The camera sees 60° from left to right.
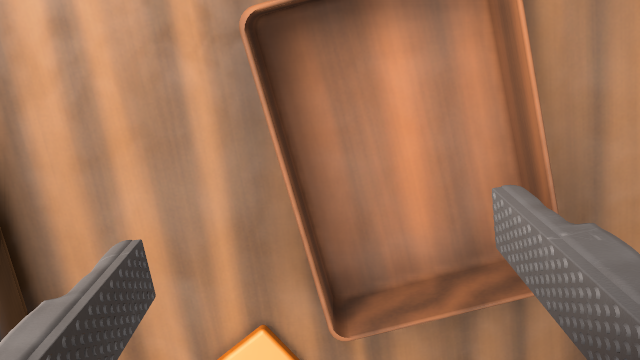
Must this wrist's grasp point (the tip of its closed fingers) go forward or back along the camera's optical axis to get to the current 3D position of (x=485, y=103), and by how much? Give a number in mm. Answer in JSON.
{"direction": "forward", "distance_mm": 107}

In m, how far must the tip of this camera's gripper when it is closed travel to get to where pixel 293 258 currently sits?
0.138

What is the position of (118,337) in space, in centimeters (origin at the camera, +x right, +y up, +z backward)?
(-6.3, -4.9, -17.4)

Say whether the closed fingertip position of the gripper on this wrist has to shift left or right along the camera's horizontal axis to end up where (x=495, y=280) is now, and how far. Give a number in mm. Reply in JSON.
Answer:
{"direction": "right", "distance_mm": 100}

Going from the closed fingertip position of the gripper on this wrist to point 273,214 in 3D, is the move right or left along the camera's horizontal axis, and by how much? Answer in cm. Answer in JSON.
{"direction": "left", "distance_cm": 2.8}

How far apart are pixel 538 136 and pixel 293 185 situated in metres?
0.124

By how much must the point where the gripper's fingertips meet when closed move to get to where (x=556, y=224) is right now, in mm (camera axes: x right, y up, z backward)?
(67, 11, 49)

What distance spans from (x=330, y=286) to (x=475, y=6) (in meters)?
0.181

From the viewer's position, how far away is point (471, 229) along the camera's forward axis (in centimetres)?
33.4

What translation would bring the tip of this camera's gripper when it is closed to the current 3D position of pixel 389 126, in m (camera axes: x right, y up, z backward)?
(0.040, 0.054, -0.111)

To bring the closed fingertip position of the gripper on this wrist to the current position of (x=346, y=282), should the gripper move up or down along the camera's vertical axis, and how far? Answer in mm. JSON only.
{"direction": "down", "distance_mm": 40}

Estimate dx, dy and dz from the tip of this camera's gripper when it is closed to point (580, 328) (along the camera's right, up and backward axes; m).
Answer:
(0.064, -0.013, 0.071)

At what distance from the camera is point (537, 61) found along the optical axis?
312mm

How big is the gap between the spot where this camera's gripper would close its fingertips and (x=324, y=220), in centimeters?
12.5

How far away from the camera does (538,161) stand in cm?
28.4

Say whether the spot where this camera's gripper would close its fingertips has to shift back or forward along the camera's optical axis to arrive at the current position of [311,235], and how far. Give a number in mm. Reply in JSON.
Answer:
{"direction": "forward", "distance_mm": 102}

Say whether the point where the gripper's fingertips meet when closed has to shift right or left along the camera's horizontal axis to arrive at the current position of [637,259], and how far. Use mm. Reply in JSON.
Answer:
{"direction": "right", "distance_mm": 76}

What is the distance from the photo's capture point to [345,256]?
1.109 ft

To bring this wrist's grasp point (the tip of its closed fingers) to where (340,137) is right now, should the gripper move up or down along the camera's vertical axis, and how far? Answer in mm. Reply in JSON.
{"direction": "up", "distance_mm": 48}

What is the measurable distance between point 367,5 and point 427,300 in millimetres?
167
